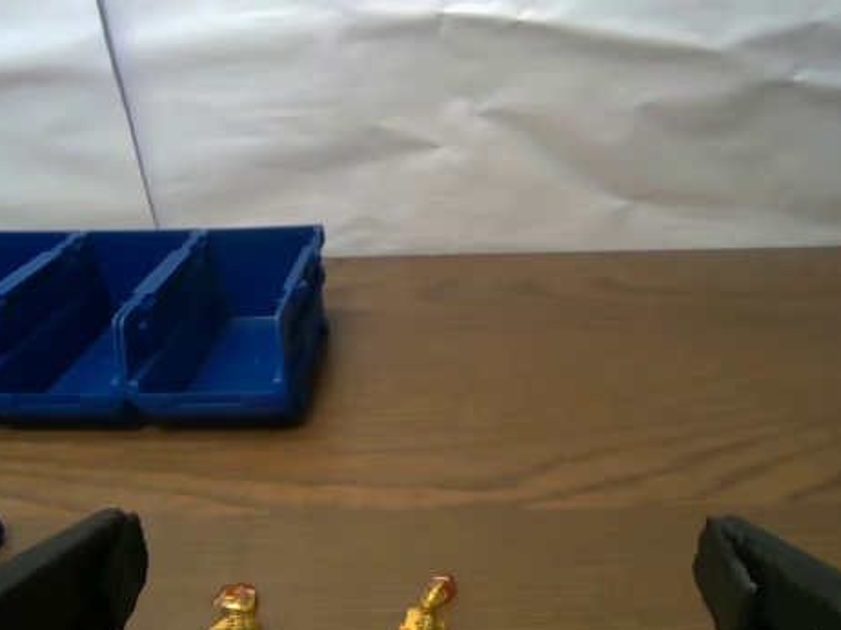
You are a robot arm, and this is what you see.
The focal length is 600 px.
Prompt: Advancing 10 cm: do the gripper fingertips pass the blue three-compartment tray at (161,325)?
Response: No

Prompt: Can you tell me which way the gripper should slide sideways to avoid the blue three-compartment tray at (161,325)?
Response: Right

